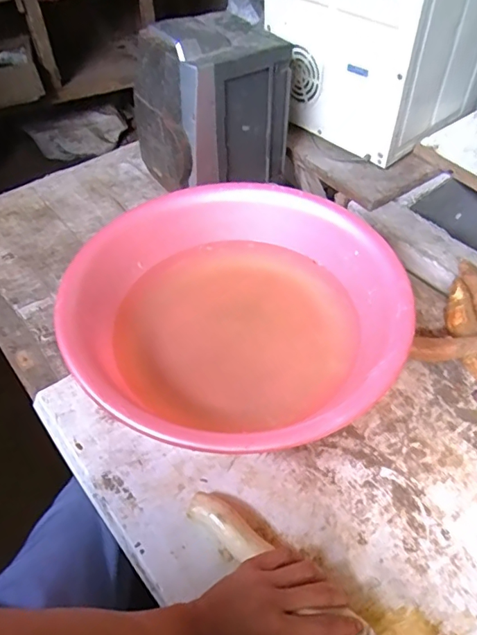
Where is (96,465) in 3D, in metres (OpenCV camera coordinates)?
(-0.166, 0.173, 0.569)

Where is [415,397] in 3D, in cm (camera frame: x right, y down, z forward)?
(22.5, 10.1, 62.4)

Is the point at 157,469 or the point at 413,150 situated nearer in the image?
the point at 157,469

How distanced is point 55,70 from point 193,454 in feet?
6.223

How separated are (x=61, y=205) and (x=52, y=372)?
379 millimetres

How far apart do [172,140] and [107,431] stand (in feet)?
1.564

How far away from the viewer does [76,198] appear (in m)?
0.920

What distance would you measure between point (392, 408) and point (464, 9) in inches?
25.17

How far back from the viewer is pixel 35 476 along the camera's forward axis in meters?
1.252

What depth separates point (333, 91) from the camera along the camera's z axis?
35.10 inches

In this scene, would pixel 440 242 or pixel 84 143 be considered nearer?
pixel 440 242

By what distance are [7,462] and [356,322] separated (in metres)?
1.033

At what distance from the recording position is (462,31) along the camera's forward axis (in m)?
0.804

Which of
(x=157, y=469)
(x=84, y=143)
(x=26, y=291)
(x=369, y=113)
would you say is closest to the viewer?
(x=157, y=469)

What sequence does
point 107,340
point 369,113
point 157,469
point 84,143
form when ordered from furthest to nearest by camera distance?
1. point 84,143
2. point 369,113
3. point 107,340
4. point 157,469

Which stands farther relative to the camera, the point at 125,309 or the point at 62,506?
the point at 125,309

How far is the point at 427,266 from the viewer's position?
780mm

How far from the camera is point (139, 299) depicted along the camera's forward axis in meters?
0.695

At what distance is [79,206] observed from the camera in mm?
897

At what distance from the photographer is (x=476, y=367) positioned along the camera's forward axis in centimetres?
62.4

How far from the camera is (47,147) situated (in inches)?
82.37

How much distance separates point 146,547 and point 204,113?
0.614m

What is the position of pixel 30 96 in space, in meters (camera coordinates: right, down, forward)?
(-0.787, -0.835, 1.847)
